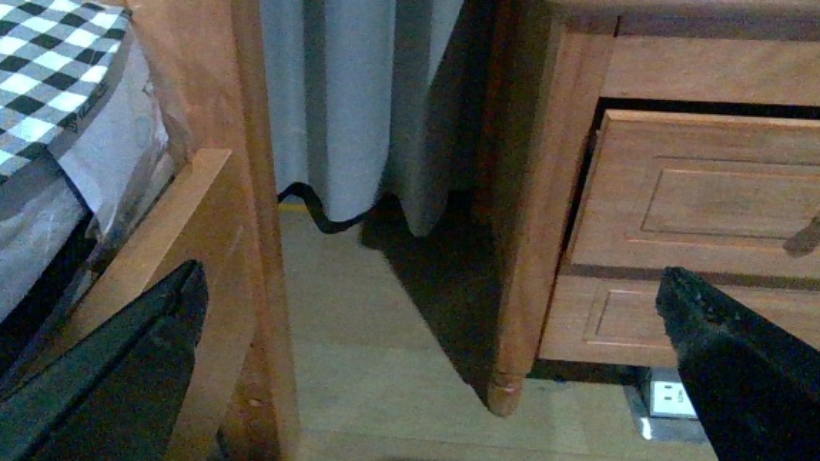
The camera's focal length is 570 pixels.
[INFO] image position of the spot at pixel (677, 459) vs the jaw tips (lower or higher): lower
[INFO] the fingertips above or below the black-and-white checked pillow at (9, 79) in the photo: below
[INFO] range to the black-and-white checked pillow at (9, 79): 24 centimeters
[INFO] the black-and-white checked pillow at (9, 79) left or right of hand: left
